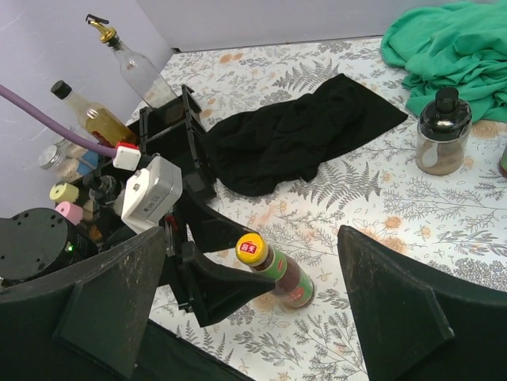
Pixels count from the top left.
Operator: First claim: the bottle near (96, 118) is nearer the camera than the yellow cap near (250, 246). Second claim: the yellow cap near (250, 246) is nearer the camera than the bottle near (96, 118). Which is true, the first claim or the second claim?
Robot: The second claim.
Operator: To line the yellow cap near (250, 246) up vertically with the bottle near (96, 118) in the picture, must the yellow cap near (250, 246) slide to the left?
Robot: Yes.
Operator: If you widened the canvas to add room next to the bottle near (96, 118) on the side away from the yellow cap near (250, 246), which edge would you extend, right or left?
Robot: Left.
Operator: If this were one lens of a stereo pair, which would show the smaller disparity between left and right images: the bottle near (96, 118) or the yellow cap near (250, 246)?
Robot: The bottle.
